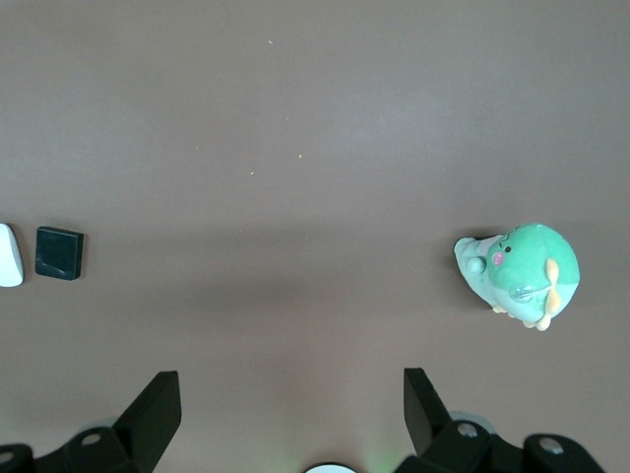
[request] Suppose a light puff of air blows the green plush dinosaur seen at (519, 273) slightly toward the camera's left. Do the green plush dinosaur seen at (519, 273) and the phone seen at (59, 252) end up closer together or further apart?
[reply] closer together
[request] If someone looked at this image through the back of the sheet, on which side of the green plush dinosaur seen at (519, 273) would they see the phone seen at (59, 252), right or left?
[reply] right
